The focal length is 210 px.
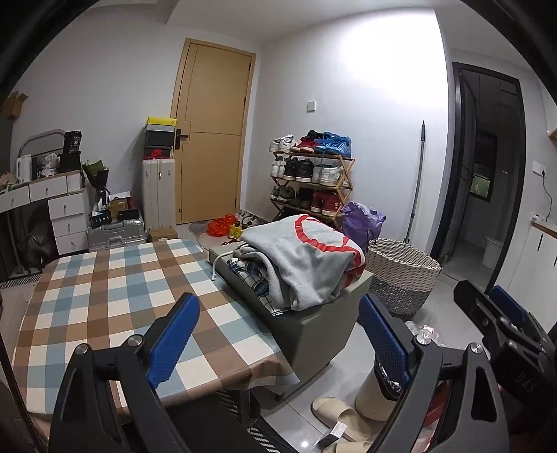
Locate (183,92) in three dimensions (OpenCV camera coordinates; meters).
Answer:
(-0.880, -1.400, 1.500)

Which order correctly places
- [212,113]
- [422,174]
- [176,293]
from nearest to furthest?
[176,293] < [422,174] < [212,113]

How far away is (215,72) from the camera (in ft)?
5.23

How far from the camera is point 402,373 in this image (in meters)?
0.06

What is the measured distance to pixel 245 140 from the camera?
213.6cm

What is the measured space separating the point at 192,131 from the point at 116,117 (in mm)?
776

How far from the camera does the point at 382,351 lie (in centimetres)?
8.1

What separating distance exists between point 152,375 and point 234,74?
8.248ft

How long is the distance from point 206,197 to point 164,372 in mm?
2199

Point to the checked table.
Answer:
(104, 296)

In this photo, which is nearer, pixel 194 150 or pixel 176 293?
pixel 176 293

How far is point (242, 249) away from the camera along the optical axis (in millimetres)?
435

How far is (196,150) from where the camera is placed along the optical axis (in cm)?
183.2

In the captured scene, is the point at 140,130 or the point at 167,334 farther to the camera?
the point at 140,130

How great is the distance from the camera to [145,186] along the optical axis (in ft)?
4.13

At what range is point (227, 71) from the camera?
1.67 m

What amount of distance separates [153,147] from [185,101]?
0.68m

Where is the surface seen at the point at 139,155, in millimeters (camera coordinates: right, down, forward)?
(-1210, -760, 1489)
